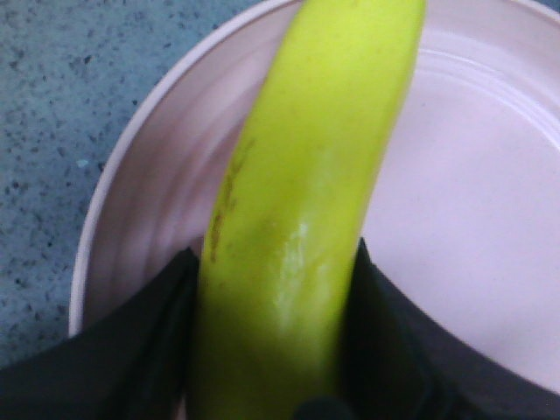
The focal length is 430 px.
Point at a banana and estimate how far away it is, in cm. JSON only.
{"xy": [283, 235], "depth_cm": 10.1}
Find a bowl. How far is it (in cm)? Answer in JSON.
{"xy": [461, 229], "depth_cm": 14.7}
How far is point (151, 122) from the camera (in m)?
0.119
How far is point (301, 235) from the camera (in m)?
0.101
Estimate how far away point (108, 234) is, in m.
0.115
